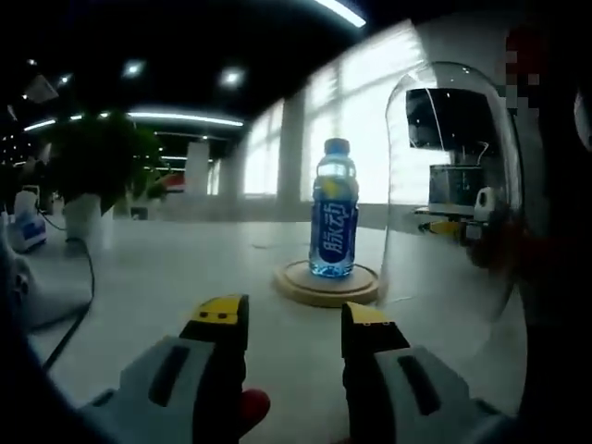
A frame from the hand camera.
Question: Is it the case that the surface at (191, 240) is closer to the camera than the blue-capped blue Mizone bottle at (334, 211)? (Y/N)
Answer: N

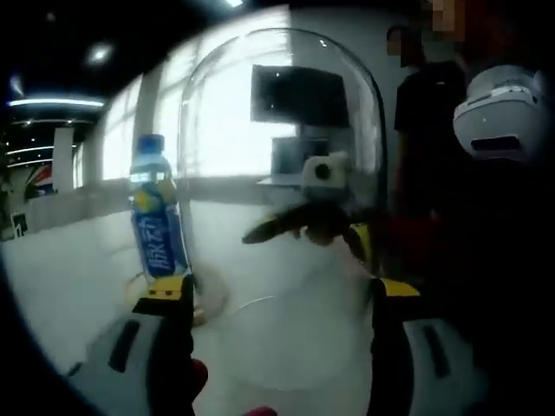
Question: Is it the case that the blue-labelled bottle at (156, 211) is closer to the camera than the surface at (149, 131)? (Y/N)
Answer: Y

